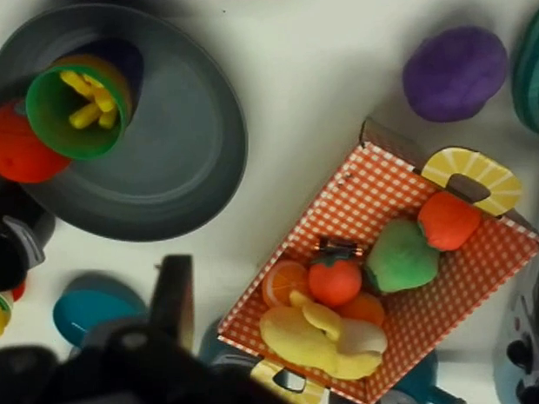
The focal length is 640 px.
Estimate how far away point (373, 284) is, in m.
0.642
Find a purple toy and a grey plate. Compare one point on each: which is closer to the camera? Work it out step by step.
Purple toy: pixel (455, 70), depth ~ 49.2 cm
Grey plate: pixel (142, 195), depth ~ 65.9 cm
Depths: 49.2 < 65.9
Answer: purple toy
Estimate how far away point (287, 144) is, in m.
0.619
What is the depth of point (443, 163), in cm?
48.8
